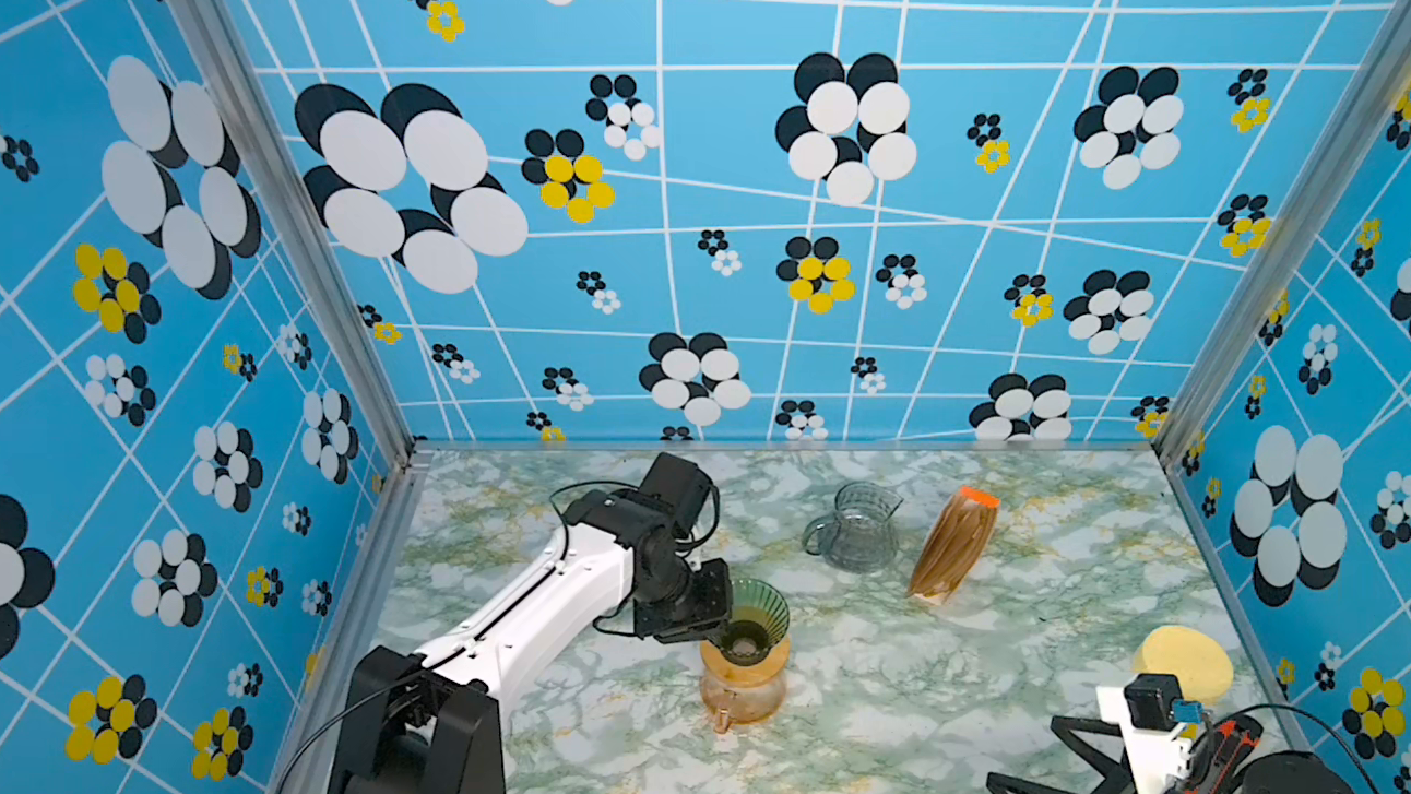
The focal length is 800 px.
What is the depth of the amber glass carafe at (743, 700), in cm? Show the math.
Opposite edges: (702, 700), (784, 700)
Physical size ≈ 9.8 cm
Size in the image = 784 - 702 = 82 px
Distance from the camera = focal length · physical size / size in the image = 800 · 9.8 / 82 = 95.6 cm
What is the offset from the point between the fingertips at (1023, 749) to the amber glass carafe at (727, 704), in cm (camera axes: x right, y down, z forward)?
-24.3, 3.5, 30.5
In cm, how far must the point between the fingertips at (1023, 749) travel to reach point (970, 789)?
27.0
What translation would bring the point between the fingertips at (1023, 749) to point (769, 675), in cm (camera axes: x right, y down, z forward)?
-19.7, -1.6, 22.5
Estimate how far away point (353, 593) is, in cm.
112.4
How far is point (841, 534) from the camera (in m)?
1.049
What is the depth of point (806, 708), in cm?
95.8
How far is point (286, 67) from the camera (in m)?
0.849
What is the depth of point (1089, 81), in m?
0.865
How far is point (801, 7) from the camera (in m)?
0.821
